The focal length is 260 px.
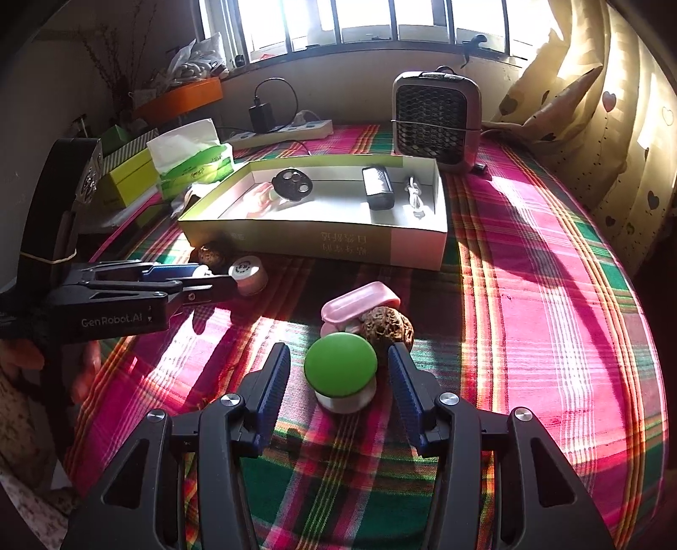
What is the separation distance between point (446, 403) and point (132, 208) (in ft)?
2.029

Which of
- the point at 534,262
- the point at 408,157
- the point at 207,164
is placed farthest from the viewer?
the point at 207,164

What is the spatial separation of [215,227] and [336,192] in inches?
5.45

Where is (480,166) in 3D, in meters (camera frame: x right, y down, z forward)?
(0.196, -0.160, 0.291)

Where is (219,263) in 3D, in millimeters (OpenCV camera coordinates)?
(-102, -18, 212)

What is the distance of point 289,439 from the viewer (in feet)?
0.383

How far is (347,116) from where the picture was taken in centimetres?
56.9

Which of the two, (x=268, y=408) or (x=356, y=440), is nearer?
(x=268, y=408)

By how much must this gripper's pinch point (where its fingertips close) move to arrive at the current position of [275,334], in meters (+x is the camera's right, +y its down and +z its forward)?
(-0.041, -0.004, 0.036)

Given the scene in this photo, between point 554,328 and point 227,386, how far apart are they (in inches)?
8.75

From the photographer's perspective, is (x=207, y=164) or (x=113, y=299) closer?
(x=113, y=299)

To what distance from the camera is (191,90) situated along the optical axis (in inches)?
17.79

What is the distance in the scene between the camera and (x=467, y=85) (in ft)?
0.665

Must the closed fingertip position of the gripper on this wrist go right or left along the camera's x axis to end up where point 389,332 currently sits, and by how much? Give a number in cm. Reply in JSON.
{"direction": "right", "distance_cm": 2.5}

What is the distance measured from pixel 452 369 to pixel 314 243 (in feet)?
0.428

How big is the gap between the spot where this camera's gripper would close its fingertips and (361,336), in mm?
15

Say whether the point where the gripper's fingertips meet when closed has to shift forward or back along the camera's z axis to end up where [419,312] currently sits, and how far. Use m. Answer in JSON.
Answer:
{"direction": "forward", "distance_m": 0.033}

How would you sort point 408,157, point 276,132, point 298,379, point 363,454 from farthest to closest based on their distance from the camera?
point 276,132 > point 408,157 > point 298,379 > point 363,454

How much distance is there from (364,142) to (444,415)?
457 mm

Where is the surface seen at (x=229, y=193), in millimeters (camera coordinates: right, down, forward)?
(-131, -111, 287)

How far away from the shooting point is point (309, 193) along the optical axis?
0.287m

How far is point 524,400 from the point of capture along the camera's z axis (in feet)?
0.356

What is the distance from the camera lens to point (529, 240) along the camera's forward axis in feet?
0.643

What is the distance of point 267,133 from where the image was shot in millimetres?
483

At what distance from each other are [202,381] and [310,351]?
0.084 m

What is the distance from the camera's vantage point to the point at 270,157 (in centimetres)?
42.0

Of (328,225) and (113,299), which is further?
(328,225)
